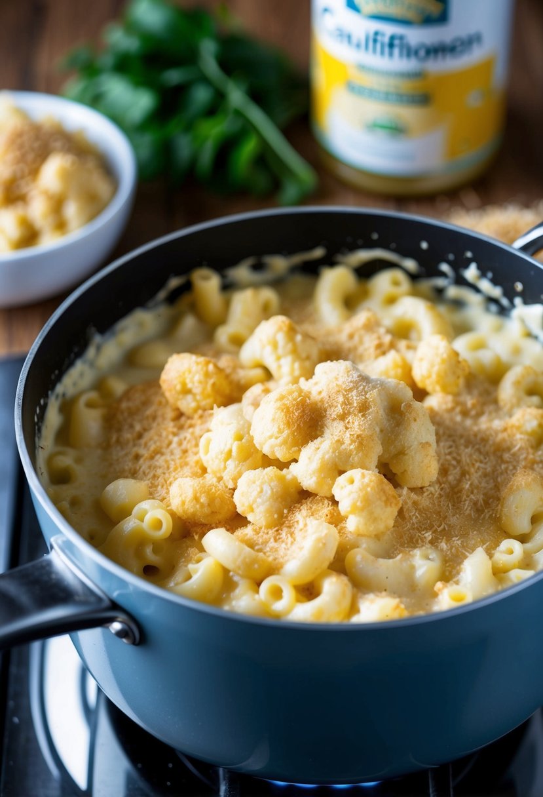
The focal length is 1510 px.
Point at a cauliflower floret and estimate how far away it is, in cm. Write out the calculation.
Location: (346, 427)
Opposite edges: (252, 417), (434, 438)
Apparent size = √((434 − 252)² + (438 − 417)²) = 183 px
Actual size ≈ 6.5 cm
Depth = focal length × actual size ÷ apparent size = 1510 × 6.5 ÷ 183 = 53.6 cm
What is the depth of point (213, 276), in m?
0.65
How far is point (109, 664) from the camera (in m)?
0.51
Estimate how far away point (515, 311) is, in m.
0.64
